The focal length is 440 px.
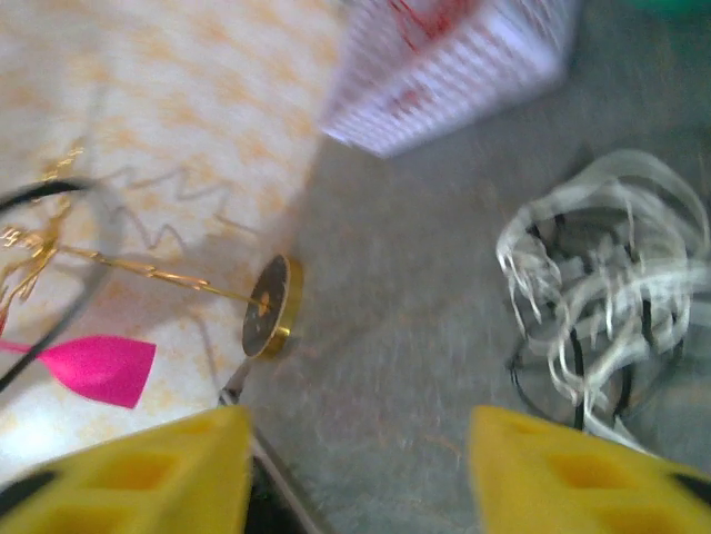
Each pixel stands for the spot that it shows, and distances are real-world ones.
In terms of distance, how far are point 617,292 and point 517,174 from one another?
4.88 inches

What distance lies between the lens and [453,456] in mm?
283

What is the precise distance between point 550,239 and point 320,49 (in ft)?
2.099

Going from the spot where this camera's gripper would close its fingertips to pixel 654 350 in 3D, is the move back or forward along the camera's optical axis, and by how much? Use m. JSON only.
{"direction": "forward", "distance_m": 0.111}

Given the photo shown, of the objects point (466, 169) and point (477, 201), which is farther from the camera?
point (466, 169)

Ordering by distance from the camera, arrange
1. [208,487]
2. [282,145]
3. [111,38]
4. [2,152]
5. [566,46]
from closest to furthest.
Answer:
[208,487], [566,46], [2,152], [111,38], [282,145]

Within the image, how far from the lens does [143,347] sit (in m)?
0.532

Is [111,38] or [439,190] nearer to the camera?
[439,190]

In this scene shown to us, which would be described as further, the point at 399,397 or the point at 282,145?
the point at 282,145

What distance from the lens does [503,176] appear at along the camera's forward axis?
32.8 centimetres

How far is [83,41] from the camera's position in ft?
1.965

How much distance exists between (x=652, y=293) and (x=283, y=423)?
0.409 m

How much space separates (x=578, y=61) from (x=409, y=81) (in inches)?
4.75

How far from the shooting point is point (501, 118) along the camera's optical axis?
353 millimetres

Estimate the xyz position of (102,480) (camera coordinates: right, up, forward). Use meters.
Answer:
(-0.039, -0.032, 0.064)

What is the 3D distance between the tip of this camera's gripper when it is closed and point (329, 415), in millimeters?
351

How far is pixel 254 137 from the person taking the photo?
72.3 cm

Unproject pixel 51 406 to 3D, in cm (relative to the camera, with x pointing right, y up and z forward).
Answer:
(-43.9, -20.4, 61.3)

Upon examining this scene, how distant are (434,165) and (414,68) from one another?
10.6 centimetres

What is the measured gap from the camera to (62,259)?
1.992ft

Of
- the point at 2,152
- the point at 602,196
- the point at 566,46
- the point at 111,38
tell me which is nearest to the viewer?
the point at 602,196

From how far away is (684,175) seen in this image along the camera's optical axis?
0.717ft

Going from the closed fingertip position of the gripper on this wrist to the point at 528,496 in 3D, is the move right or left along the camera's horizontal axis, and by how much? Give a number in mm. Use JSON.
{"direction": "right", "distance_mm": 24}

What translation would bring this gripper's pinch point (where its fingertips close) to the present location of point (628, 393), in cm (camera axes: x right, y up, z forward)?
(12.9, -2.7, 11.5)

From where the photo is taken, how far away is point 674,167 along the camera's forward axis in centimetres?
22.4

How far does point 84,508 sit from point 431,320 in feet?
0.989

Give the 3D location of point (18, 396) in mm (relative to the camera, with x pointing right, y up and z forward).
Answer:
(-471, -183, 593)
